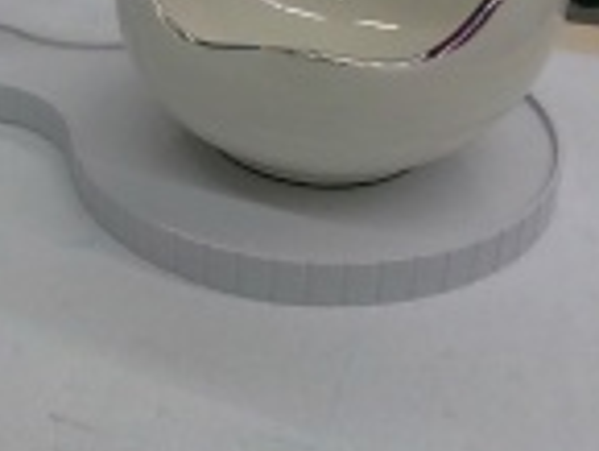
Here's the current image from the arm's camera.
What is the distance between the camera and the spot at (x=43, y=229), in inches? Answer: 11.0 inches
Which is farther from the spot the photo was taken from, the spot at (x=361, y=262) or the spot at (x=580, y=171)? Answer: the spot at (x=580, y=171)
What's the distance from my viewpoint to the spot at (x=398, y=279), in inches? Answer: 10.4 inches
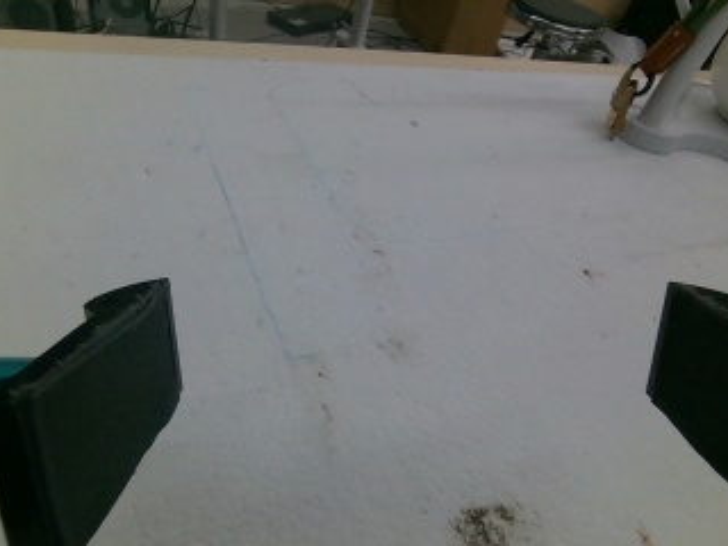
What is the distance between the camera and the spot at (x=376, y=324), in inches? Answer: 8.2 inches
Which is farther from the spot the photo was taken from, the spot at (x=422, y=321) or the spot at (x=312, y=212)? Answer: the spot at (x=312, y=212)
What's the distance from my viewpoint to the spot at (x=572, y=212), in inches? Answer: 12.1 inches
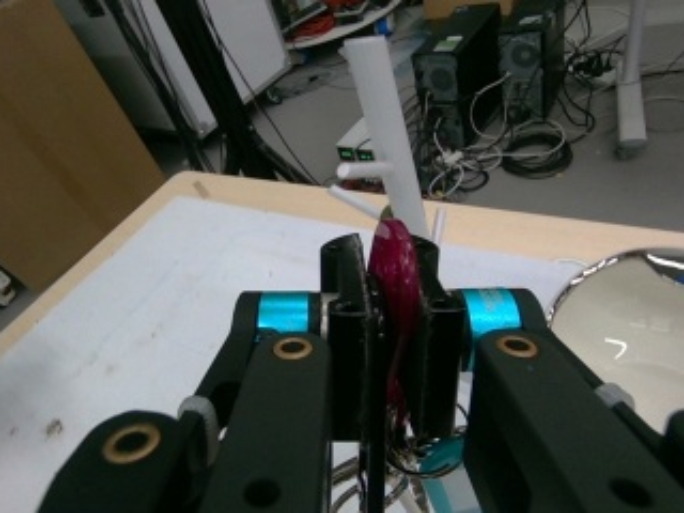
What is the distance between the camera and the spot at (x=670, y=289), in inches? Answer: 11.0 inches
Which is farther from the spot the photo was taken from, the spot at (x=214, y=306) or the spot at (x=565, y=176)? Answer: the spot at (x=565, y=176)
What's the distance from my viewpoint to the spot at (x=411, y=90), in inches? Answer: 85.3 inches
